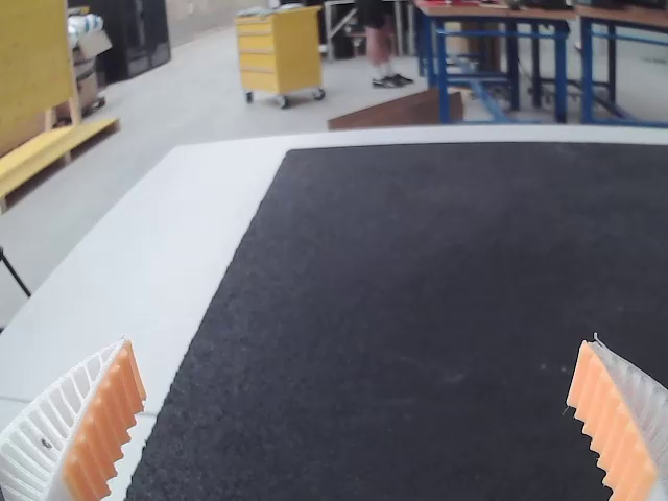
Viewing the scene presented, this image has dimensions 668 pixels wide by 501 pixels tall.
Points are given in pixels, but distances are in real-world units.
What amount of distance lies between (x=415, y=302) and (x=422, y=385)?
0.114 m

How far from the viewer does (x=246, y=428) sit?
0.381 metres

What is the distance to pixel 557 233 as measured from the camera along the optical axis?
0.616 m

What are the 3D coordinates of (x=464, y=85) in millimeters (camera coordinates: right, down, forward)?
(849, -1422, 4415)

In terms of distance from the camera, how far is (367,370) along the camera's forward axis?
0.433 meters

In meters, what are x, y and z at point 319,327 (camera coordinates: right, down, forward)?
(-0.034, 0.056, 0.487)

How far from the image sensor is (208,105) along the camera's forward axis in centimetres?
489.0

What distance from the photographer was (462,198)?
71.9 centimetres

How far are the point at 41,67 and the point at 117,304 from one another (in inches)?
177.29

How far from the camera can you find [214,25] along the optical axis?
289.97 inches

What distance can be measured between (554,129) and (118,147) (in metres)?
3.799

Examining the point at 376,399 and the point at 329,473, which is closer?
the point at 329,473

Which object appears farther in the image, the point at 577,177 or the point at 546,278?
the point at 577,177

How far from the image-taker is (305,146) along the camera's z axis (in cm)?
98.1

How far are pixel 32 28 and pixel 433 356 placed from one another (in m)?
4.769

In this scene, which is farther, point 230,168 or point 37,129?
point 37,129

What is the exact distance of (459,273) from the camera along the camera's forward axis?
55.1 centimetres

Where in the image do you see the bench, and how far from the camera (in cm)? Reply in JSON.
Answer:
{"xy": [158, 261], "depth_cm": 63.6}
